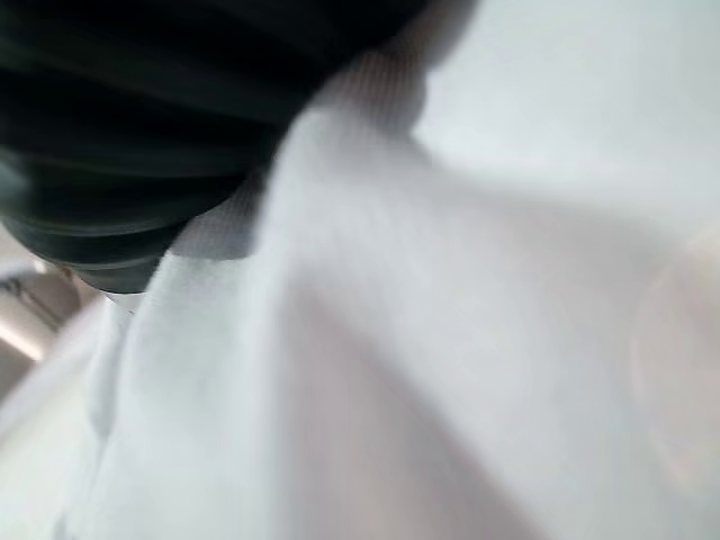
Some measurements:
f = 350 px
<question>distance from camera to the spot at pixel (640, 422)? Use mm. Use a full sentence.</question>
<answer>The spot at pixel (640, 422) appears at a camera distance of 55 mm.</answer>
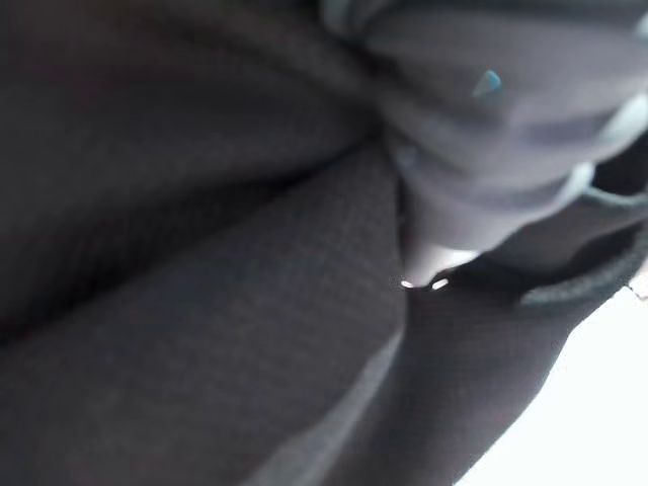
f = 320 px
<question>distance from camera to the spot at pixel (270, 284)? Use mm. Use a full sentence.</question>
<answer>The spot at pixel (270, 284) appears at a camera distance of 64 mm.</answer>
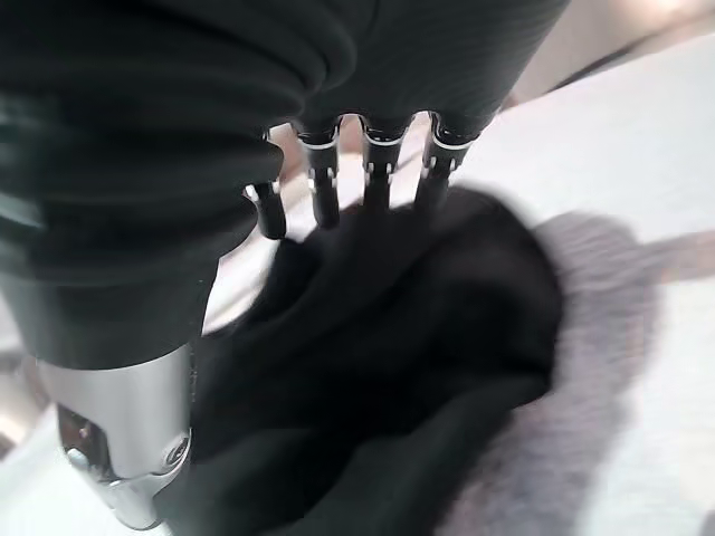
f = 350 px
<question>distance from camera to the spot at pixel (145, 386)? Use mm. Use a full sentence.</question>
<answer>The spot at pixel (145, 386) appears at a camera distance of 71 mm.</answer>
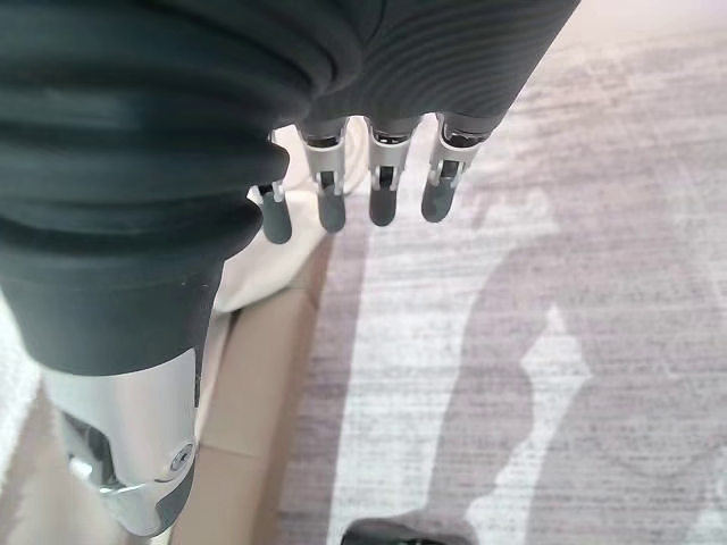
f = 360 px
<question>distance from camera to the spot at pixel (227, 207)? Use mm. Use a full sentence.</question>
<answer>The spot at pixel (227, 207) appears at a camera distance of 65 mm.</answer>
